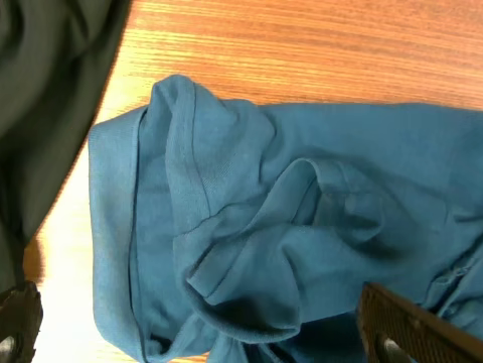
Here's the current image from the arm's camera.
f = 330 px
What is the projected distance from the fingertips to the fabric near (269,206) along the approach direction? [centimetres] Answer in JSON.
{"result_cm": 13.7}
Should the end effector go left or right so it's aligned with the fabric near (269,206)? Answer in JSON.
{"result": "right"}
